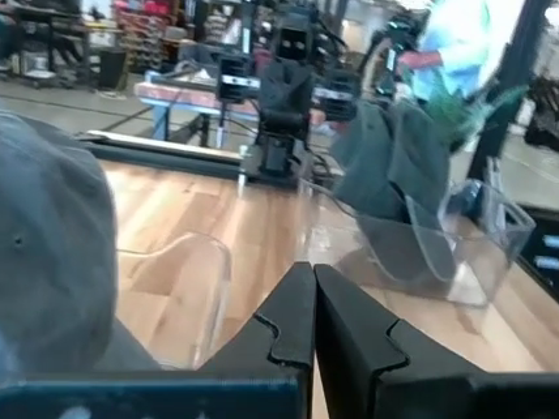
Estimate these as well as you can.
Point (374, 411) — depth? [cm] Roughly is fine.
6 cm.
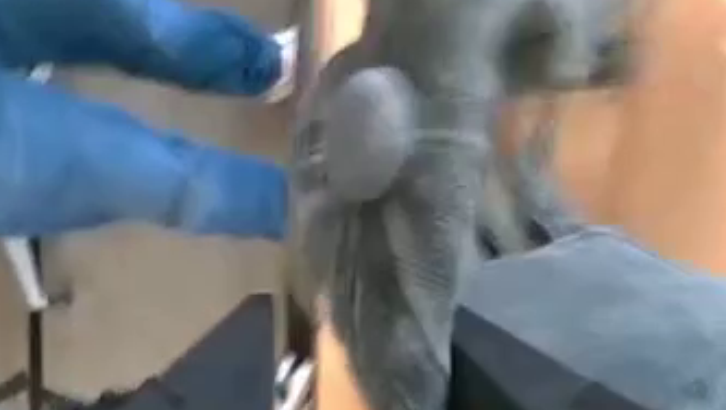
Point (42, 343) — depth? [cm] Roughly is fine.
190 cm.
